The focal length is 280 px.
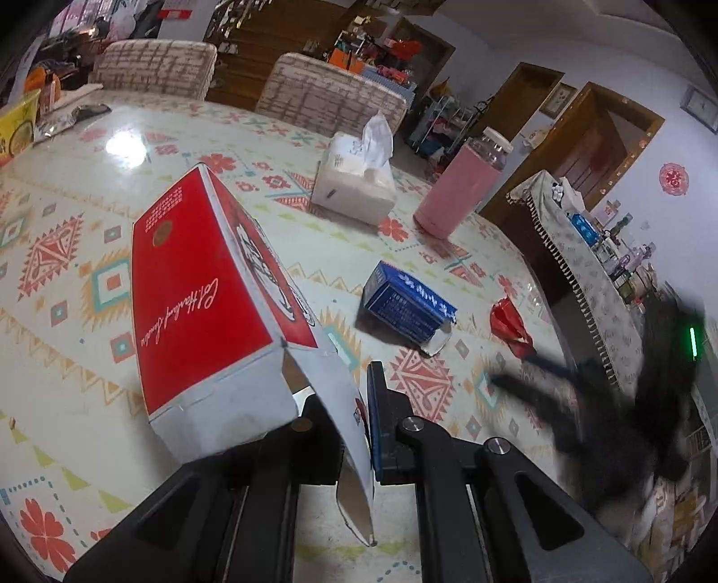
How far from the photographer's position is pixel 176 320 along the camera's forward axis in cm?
6.2

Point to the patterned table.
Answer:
(66,359)

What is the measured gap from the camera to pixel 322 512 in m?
0.136

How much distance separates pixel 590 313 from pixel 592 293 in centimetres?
9.1

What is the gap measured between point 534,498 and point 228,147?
445 mm

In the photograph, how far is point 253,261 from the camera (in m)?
0.074

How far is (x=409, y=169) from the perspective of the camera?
281.2 centimetres

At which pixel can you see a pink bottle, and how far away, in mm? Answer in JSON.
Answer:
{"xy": [461, 187], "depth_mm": 342}

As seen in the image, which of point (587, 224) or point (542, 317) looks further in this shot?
point (587, 224)

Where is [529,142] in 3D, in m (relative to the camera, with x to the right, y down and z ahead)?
(1.692, -1.531, 1.998)

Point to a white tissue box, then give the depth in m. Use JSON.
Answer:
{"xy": [354, 178], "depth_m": 0.289}

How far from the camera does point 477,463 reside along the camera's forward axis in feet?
0.210

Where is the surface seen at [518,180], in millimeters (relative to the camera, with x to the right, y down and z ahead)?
(1550, -1137, 2151)

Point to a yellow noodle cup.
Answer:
[18, 130]

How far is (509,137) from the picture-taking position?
8.170ft

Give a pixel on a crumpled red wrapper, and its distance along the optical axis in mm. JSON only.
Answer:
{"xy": [509, 324], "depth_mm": 340}

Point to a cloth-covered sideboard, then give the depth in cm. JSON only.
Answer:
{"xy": [583, 263], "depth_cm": 97.6}

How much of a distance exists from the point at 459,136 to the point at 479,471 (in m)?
4.120

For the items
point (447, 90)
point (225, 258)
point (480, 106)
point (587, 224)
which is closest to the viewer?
point (225, 258)

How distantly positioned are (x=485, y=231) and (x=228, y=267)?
602mm

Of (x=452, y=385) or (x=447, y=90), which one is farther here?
(x=447, y=90)

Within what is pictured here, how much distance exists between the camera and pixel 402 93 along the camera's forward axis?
7.026 feet

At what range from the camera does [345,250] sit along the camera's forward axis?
0.959 ft
